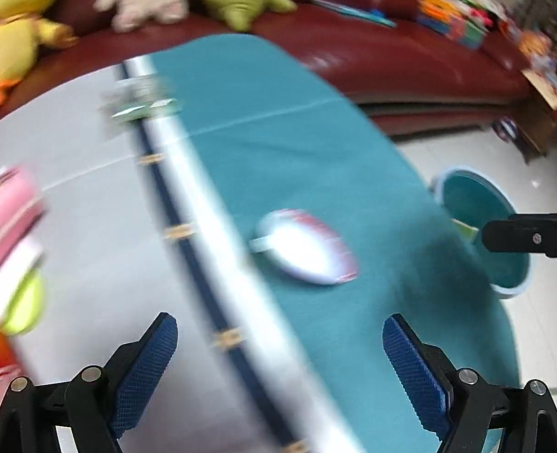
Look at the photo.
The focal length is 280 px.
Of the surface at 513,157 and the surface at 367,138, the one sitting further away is the surface at 513,157.
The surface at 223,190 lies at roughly 24 cm from the camera.
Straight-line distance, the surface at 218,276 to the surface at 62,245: 14 cm.
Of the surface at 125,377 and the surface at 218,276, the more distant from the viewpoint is the surface at 218,276.
